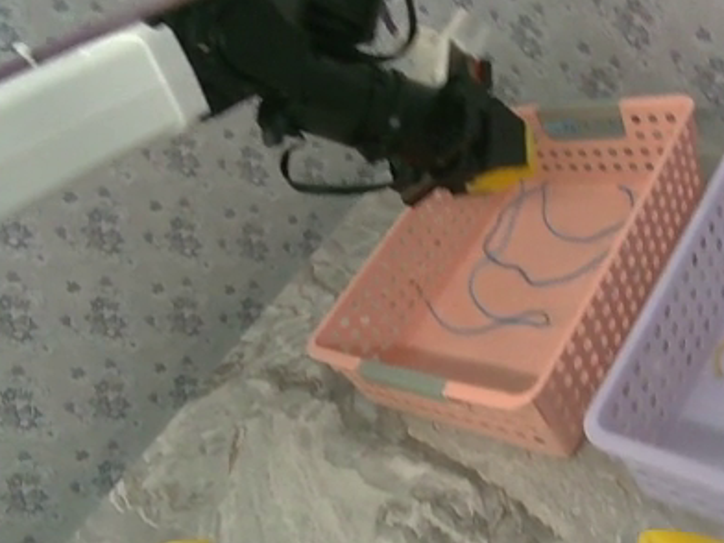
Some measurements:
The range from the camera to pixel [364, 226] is 0.806 metres.
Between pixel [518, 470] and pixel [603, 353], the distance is 0.097 metres.
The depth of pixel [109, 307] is 0.749 metres.
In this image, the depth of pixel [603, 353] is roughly 0.467 metres.
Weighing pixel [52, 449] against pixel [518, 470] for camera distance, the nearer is pixel [518, 470].
